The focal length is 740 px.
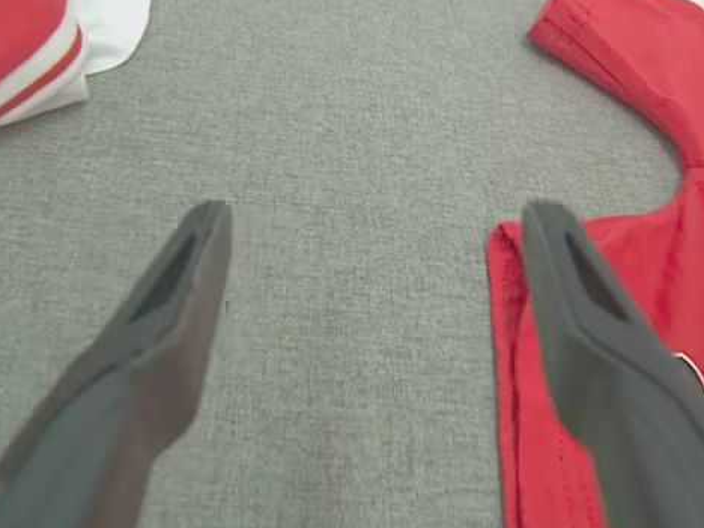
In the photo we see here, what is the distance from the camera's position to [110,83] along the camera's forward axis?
23.8 centimetres

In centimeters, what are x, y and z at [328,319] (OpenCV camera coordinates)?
(-0.7, 1.4, 20.3)

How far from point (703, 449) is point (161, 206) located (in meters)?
0.17

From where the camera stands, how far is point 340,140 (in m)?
0.24

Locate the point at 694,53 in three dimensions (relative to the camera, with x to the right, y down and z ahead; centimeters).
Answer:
(15.0, -9.2, 31.2)

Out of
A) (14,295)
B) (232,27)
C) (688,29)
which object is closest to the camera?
(14,295)

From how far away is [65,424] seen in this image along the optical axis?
0.238 ft

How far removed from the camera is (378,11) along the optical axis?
11.94 inches

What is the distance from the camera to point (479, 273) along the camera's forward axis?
0.22 meters

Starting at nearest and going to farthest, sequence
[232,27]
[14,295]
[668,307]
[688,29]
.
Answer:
1. [14,295]
2. [668,307]
3. [232,27]
4. [688,29]

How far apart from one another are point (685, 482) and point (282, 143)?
18.6 centimetres

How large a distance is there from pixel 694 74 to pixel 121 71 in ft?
0.75

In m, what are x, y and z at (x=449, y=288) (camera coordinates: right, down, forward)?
(0.027, 0.007, 0.218)

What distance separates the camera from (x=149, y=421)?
81 mm

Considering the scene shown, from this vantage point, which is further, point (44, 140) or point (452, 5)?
point (452, 5)

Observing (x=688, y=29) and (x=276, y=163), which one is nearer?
(x=276, y=163)

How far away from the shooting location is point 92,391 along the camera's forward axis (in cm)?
7.6

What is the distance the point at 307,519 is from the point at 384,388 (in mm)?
37

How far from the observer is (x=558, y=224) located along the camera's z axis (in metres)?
0.10

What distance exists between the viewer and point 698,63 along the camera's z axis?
307mm

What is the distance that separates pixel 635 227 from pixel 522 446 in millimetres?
89

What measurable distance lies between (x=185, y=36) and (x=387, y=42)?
0.08 m

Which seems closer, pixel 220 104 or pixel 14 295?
pixel 14 295
